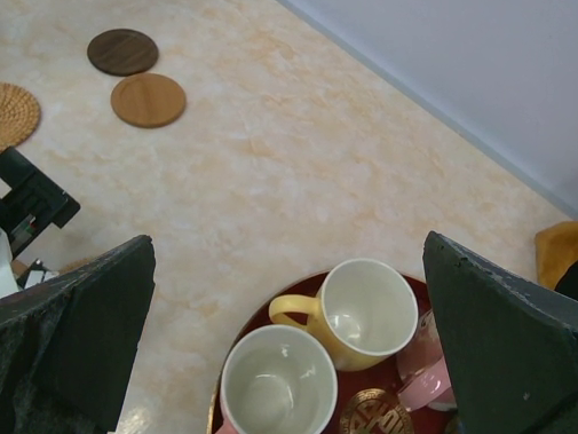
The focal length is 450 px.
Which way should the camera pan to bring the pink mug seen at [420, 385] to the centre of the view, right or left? right
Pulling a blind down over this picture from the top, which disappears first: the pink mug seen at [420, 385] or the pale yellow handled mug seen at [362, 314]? the pale yellow handled mug
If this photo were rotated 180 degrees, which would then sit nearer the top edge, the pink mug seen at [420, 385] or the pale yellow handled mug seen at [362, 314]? the pink mug
